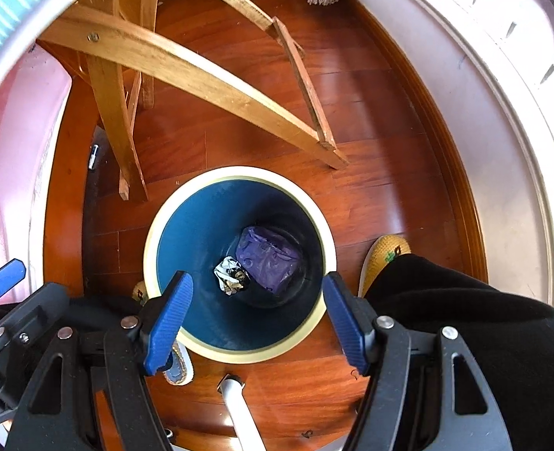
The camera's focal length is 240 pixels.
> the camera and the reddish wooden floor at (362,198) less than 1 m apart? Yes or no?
Yes.
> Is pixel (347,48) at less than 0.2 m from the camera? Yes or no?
No.
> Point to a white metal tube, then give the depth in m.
(237,404), 0.392 m
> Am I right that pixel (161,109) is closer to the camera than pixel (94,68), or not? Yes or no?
No.
